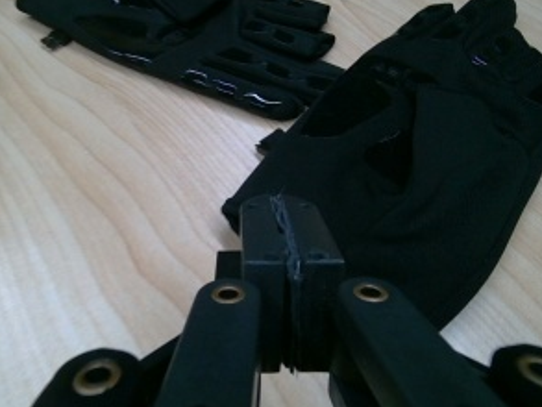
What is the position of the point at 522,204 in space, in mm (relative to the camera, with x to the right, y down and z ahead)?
(105, 0, 175)

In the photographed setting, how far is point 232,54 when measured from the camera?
217 mm

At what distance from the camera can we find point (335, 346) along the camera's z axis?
74mm

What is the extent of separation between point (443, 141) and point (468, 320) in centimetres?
7.5

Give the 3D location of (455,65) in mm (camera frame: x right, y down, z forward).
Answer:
(92, -69, 206)

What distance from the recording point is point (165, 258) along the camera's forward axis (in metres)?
0.16

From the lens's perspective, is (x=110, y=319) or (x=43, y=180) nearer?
(x=110, y=319)

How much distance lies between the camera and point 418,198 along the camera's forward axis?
163 millimetres

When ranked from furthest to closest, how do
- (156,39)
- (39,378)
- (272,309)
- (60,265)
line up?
(156,39) → (60,265) → (39,378) → (272,309)

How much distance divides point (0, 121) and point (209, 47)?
0.385 ft

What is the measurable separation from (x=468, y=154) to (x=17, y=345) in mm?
194

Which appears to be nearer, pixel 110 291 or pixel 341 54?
pixel 110 291

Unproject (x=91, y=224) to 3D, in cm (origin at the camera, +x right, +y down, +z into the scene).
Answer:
(-7.7, 0.9, 16.7)

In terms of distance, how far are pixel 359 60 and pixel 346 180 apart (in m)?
0.08

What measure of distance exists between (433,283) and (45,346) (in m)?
0.14

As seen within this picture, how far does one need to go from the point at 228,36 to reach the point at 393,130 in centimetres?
11.1

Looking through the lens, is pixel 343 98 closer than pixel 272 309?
No

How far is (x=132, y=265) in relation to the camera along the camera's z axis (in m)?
0.16

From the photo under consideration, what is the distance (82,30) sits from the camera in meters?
0.23

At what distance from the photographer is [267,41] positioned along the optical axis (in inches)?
8.89

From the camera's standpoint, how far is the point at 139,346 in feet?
0.46

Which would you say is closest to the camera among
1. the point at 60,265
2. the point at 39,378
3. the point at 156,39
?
the point at 39,378

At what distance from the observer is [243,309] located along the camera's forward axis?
6.4 centimetres
